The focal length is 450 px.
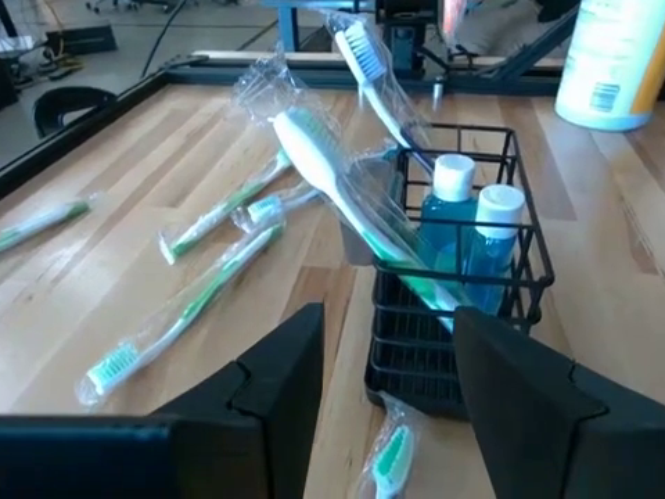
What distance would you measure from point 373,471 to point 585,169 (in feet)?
1.238

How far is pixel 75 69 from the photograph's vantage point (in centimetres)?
355.2

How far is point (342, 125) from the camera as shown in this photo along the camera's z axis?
0.559 m

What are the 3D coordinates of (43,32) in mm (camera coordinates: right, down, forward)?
(-2361, -1774, 3731)

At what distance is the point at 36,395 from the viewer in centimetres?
26.5

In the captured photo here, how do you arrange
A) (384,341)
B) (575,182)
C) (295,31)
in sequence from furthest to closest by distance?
(295,31)
(575,182)
(384,341)

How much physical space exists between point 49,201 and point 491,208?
421 mm

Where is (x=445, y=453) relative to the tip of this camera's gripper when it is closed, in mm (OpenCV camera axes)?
(44, 84, 116)

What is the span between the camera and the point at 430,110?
1.909 feet

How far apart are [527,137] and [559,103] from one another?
0.292 feet

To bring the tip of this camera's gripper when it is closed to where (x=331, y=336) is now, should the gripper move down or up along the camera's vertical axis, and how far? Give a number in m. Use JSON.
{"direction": "down", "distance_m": 0.036}

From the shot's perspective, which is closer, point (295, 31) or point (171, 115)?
point (171, 115)

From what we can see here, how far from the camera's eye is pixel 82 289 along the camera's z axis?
33.9 cm

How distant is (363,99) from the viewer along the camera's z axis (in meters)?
0.624

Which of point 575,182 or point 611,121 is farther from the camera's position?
point 611,121

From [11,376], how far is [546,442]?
1.034 ft

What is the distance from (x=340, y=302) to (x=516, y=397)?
0.799 feet

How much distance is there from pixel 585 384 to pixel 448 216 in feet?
0.644

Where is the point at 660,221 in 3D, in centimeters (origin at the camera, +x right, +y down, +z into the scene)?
(27.9, -2.4, 36.9)

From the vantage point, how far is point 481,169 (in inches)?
17.84

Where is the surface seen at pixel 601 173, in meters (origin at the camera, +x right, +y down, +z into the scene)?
(0.268, -0.075, 0.434)

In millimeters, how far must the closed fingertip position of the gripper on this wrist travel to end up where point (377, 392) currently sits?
147

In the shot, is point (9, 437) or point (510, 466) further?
point (510, 466)

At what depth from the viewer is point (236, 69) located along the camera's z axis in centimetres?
69.8

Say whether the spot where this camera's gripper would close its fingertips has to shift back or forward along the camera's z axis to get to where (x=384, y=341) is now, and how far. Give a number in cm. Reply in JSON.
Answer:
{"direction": "forward", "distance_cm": 10.8}

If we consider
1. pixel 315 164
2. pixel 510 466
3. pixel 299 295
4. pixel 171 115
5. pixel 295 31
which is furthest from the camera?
pixel 295 31

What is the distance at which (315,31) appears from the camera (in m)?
1.762
